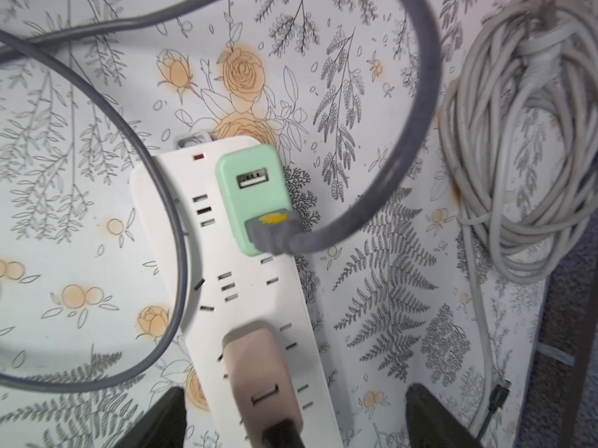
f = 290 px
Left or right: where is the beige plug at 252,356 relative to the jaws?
Left.
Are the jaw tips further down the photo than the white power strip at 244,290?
Yes.
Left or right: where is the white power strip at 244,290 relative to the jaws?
Left.
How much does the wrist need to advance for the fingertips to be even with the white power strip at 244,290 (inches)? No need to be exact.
About 3 inches.
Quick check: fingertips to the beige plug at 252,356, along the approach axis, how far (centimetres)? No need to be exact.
About 4 centimetres.
